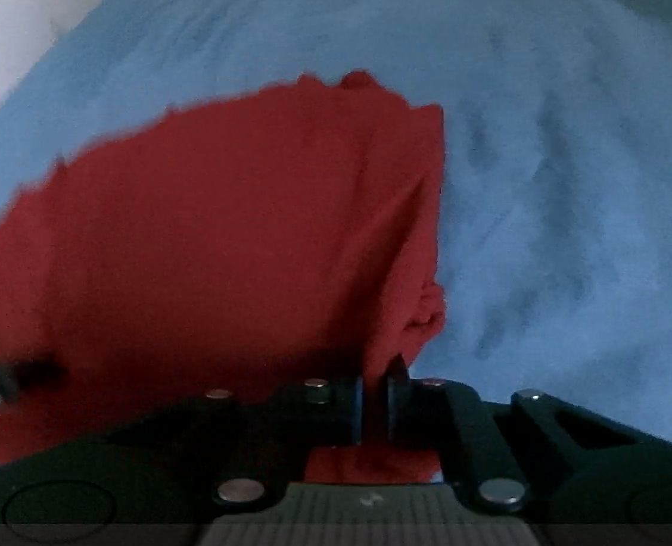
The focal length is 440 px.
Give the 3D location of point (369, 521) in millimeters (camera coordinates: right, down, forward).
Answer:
(4, 33, 53)

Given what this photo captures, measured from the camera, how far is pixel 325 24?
305 mm

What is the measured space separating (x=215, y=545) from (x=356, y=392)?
55 millimetres

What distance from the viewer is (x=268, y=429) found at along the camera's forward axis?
8.1 centimetres

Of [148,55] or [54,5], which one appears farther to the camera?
[54,5]

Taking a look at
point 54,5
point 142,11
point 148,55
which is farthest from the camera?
point 54,5

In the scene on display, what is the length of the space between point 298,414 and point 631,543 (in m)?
0.067

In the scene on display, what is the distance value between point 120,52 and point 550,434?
63.3 centimetres

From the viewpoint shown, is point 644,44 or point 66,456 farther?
point 644,44

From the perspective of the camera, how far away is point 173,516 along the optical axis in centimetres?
5.2

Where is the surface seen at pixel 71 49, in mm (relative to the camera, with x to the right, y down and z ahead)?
(-536, -438, 682)

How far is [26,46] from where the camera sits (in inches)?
37.15

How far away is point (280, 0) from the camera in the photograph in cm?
39.6

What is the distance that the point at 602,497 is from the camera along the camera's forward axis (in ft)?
0.160

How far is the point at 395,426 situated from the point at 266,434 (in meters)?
0.032

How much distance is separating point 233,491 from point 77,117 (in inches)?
17.41

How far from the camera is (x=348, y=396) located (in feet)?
0.316

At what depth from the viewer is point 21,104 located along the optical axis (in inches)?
21.82

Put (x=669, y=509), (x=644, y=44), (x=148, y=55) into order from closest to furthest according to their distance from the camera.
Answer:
(x=669, y=509) < (x=644, y=44) < (x=148, y=55)

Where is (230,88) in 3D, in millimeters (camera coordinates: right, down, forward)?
(-73, -123, 274)

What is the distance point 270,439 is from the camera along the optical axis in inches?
3.01

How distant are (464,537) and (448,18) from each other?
0.294 metres

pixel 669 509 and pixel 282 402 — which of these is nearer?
pixel 669 509
